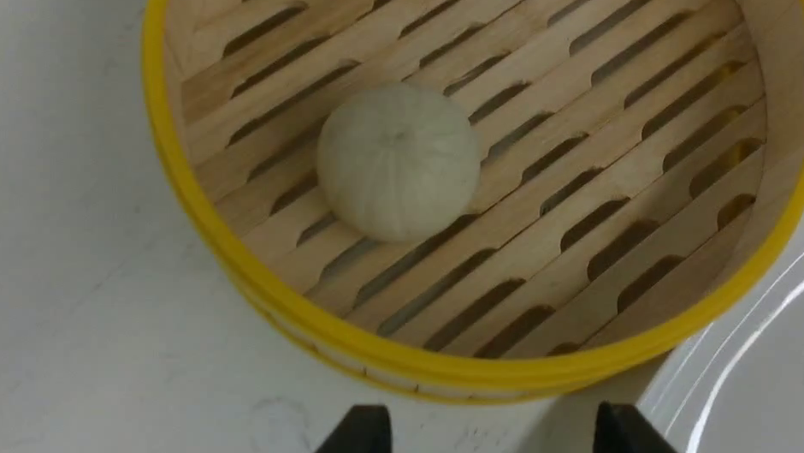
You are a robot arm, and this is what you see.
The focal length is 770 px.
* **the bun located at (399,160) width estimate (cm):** 5.3
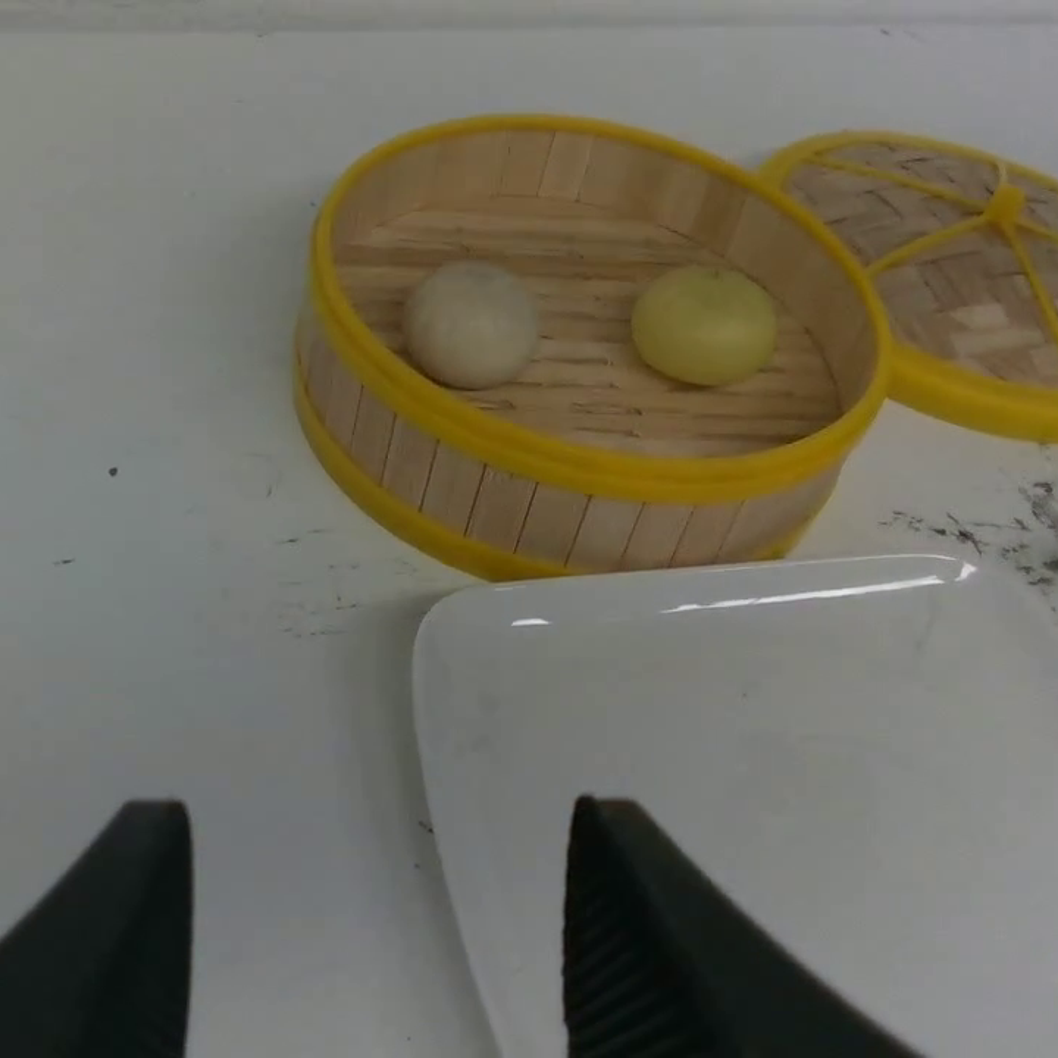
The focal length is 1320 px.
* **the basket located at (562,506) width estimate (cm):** 23.0
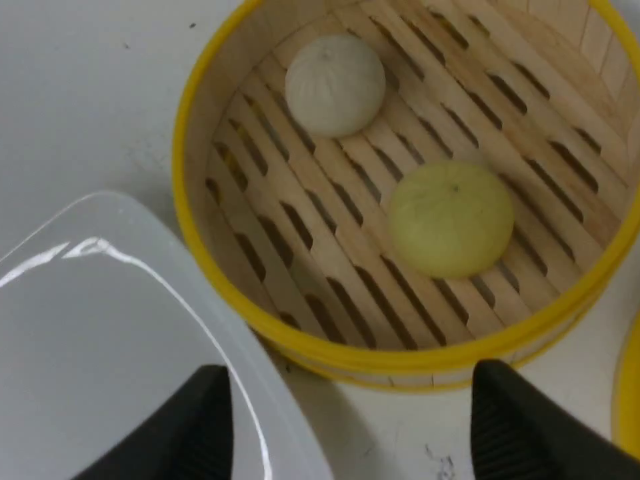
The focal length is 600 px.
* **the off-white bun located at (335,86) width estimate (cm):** 5.2
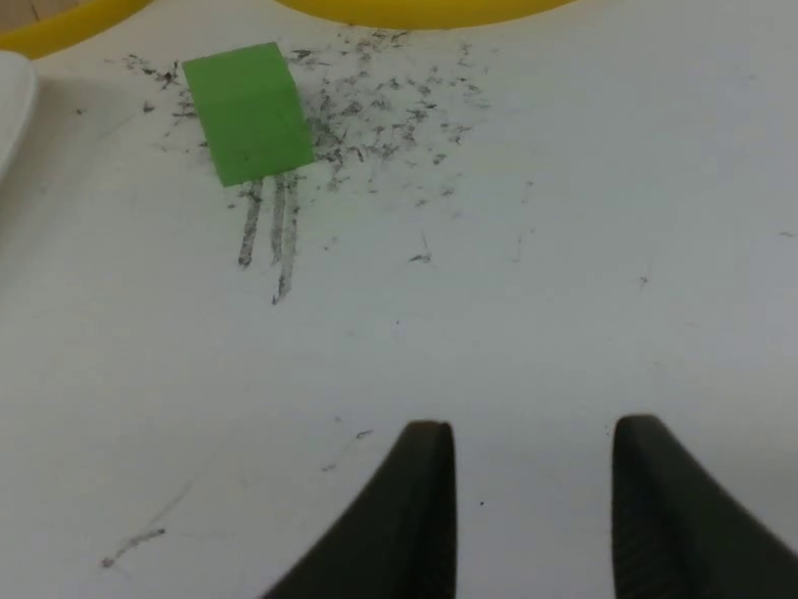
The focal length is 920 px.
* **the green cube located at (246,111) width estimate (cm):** 3.6
